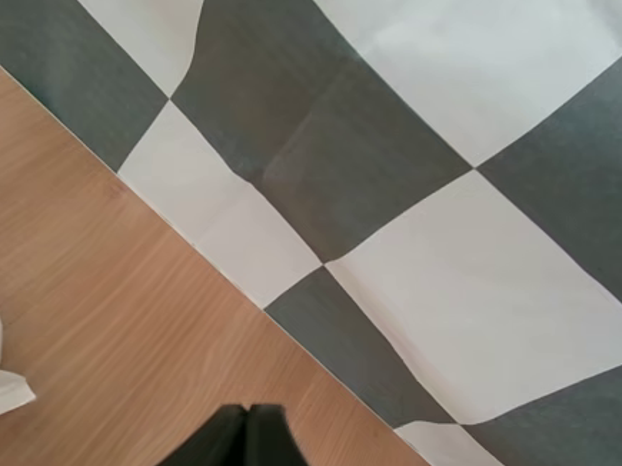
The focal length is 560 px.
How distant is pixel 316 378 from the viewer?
45.3cm

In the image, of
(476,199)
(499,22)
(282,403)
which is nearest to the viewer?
(499,22)

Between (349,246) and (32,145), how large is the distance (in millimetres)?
239

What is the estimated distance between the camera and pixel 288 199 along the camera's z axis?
1.219 ft

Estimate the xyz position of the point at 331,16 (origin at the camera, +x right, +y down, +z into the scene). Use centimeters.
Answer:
(0.9, -9.9, 26.0)

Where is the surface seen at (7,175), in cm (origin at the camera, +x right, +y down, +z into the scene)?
(-20.6, -3.9, 37.9)

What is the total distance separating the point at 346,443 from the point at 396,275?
17.1 centimetres

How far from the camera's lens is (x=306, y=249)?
1.301 feet

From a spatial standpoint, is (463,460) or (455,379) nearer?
(455,379)

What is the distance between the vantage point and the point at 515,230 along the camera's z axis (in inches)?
11.40

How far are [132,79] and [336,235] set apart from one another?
0.581 feet

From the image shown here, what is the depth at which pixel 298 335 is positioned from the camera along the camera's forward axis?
45.6 centimetres

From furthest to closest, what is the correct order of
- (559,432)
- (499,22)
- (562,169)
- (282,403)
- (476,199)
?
(282,403)
(559,432)
(476,199)
(562,169)
(499,22)

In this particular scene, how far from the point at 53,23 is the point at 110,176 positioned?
0.110 metres

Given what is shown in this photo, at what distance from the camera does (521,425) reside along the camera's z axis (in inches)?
14.90

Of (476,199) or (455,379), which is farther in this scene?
(455,379)

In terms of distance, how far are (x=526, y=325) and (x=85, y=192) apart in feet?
1.039

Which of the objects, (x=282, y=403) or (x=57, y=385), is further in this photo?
(x=282, y=403)

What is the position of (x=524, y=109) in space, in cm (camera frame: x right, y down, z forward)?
(9.5, -5.5, 24.9)

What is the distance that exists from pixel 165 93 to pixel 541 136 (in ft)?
0.806

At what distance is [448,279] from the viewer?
332 mm

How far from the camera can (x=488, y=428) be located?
0.395m

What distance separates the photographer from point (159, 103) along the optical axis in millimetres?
389
